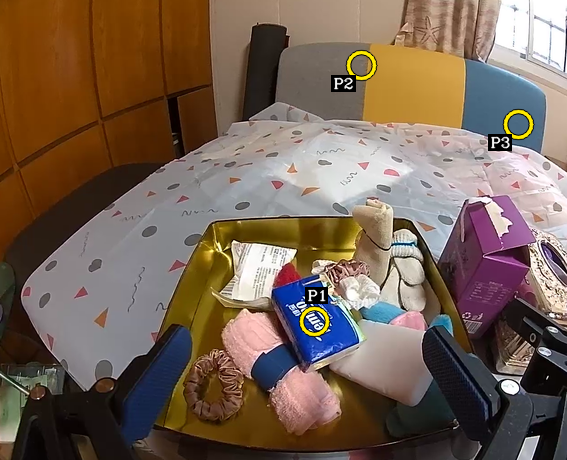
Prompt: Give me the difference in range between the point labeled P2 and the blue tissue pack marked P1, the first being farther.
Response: 694 mm

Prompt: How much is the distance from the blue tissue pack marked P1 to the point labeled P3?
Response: 1106 mm

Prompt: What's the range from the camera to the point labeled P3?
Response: 710 mm

